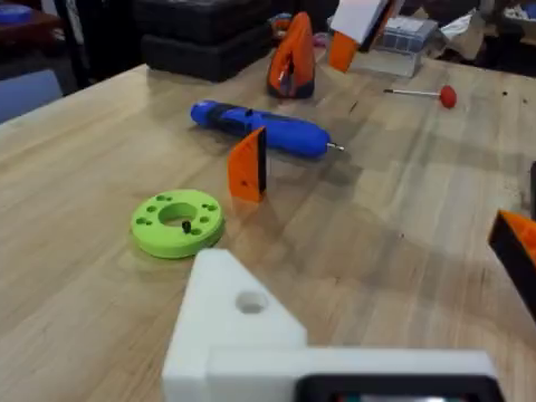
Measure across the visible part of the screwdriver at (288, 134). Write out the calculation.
Physical size ≈ 22.2 cm
Edge pixels: (191, 110), (344, 148)
Size in pixels = sqrt((344 - 191)^2 + (148 - 110)^2) = 158 px
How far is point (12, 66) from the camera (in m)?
2.680
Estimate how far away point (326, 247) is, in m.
0.410
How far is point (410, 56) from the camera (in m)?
0.779
